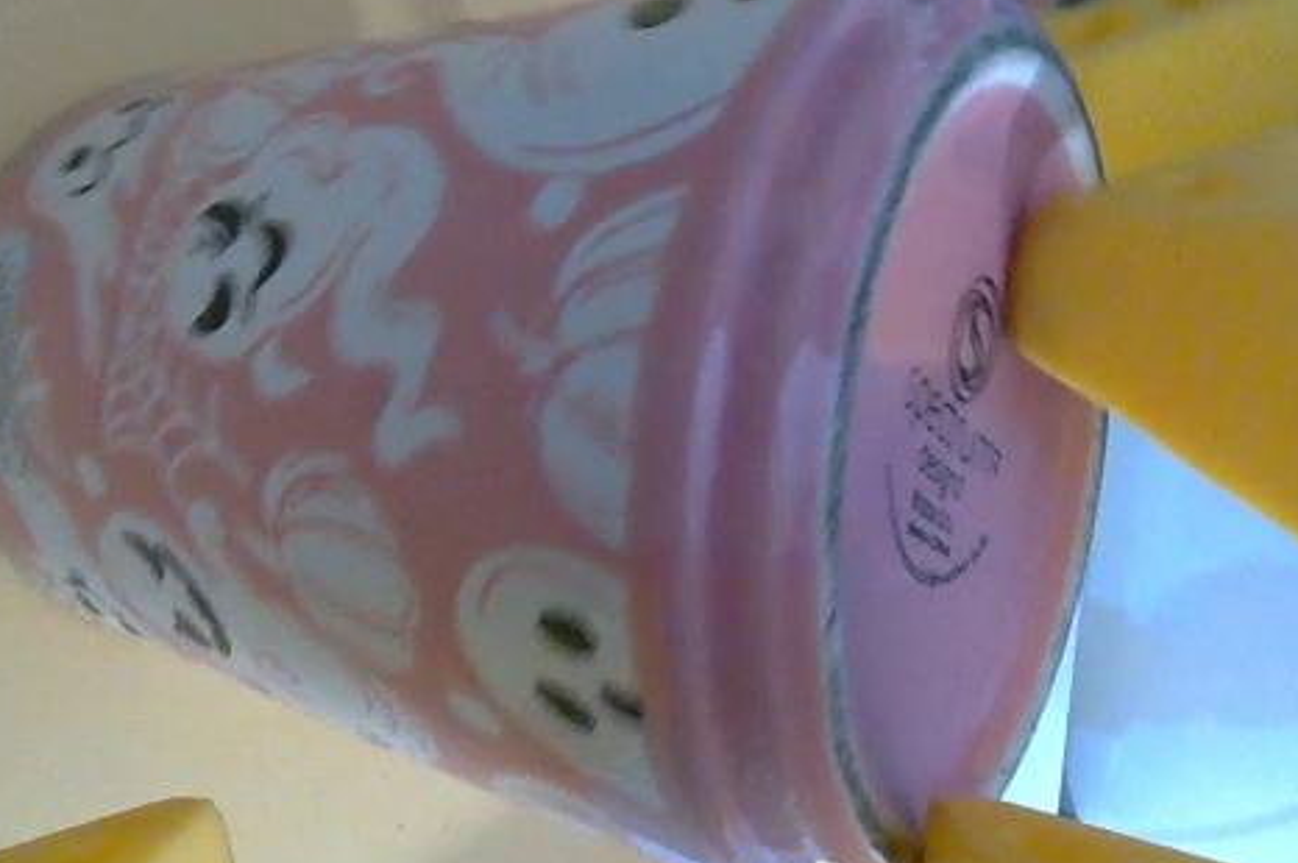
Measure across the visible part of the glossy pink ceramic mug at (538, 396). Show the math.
True span ≈ 7.1 cm
Opposite edges: (477, 24), (611, 829)
Apparent span = √((611 − 477)² + (829 − 24)²) = 816 px
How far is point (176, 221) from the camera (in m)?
0.107
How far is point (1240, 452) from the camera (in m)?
0.095
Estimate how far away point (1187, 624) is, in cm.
61.5
